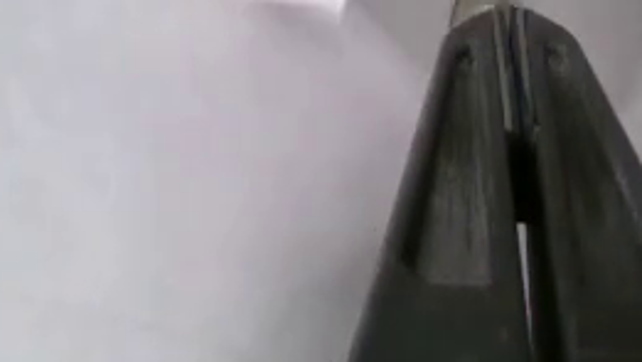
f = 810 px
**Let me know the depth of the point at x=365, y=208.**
Around 96.9 cm.

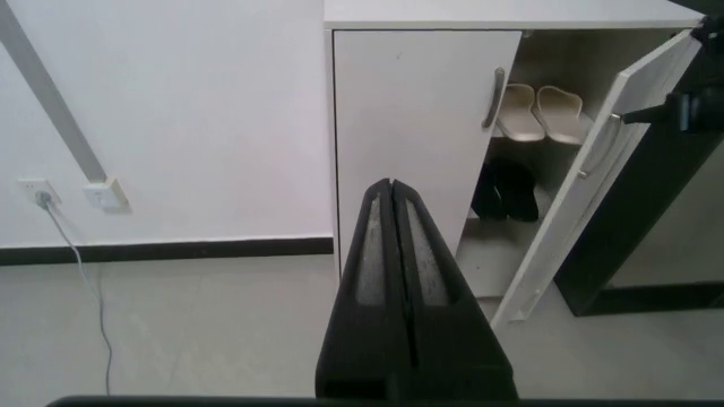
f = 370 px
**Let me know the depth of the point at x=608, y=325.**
Around 101.2 cm.

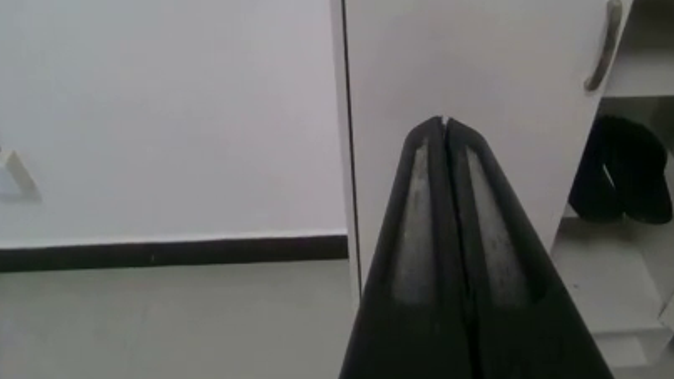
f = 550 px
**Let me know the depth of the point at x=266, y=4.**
Around 71.6 cm.

